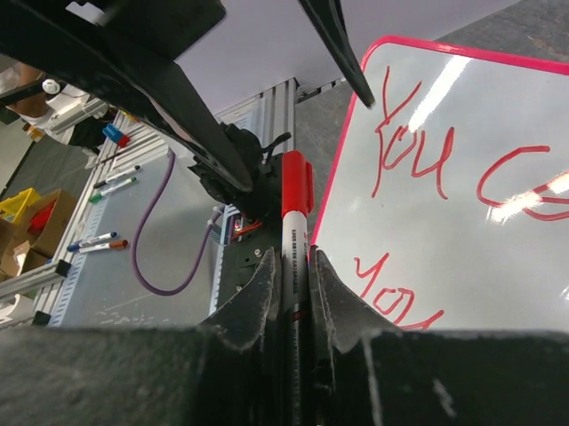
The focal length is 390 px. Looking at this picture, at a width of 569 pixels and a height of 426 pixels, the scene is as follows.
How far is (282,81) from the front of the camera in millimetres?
763

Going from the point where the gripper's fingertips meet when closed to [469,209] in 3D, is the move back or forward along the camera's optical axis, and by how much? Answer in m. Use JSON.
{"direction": "forward", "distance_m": 0.096}

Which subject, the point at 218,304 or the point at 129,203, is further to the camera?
the point at 129,203

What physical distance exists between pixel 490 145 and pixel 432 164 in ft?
0.139

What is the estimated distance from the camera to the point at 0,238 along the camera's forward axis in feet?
8.320

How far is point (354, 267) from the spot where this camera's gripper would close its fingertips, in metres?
0.197

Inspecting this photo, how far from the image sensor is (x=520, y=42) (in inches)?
20.14

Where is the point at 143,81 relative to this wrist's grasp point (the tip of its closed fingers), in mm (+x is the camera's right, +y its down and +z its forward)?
(-61, -70, 5)

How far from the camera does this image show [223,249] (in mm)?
579

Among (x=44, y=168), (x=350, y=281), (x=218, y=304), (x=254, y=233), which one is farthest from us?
(x=44, y=168)

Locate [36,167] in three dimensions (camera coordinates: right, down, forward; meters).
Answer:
(-2.520, -0.465, 3.996)

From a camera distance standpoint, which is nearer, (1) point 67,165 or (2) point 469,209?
(2) point 469,209

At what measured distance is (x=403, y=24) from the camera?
2.127ft

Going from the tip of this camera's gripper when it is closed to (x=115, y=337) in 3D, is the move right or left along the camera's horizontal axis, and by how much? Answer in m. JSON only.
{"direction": "left", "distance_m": 0.020}

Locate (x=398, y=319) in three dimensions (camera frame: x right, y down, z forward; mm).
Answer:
(90, 83, 297)

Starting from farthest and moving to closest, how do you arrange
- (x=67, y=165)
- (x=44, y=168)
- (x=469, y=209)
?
(x=44, y=168)
(x=67, y=165)
(x=469, y=209)

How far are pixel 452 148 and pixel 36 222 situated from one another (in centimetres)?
305.2

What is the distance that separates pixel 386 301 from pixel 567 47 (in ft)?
1.390

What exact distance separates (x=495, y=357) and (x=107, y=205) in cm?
91.6

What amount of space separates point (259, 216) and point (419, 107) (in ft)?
1.060

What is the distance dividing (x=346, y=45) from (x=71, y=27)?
10.0 centimetres

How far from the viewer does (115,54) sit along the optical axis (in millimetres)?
146

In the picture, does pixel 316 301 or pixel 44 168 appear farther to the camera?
pixel 44 168

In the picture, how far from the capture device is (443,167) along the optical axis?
260 mm

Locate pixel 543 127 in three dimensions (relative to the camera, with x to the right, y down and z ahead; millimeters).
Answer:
(145, -48, 207)

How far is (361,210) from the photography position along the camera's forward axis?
1.069ft

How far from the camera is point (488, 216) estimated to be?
235 millimetres
